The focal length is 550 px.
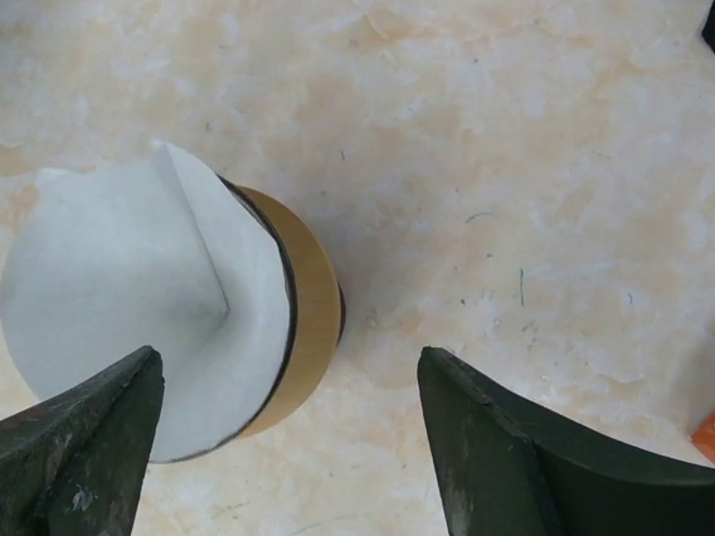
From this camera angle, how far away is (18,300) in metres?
0.187

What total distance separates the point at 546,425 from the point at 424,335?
28.5 cm

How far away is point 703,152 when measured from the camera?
1.198ft

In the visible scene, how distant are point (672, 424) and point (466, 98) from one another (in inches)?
9.80

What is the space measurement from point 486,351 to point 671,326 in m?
0.114

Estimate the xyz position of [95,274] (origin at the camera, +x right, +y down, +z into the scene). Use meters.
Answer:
(-0.100, 0.003, 0.199)

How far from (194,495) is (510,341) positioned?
250 millimetres

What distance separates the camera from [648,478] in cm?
6.3

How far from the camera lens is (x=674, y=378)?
0.356m

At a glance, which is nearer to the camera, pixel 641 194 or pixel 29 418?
pixel 29 418

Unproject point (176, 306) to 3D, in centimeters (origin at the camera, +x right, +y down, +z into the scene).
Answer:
(-7.6, 1.6, 22.4)

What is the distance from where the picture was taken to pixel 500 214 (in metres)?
0.377

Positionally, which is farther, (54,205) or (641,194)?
(641,194)

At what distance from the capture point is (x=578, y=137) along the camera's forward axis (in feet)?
1.230

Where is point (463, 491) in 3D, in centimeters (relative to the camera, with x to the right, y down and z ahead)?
(2.2, 4.6, 11.2)

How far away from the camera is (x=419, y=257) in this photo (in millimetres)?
381

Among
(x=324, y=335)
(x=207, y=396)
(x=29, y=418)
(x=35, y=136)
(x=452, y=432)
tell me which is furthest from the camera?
(x=35, y=136)

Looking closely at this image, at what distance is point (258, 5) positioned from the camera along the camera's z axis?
41.0 centimetres

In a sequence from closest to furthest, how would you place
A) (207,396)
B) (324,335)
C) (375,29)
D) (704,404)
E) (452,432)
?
(452,432) < (207,396) < (324,335) < (704,404) < (375,29)

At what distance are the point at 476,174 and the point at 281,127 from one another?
0.471ft

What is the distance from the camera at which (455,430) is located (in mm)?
119

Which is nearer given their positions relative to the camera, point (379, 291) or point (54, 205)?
point (54, 205)

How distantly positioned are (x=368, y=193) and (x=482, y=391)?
290 millimetres
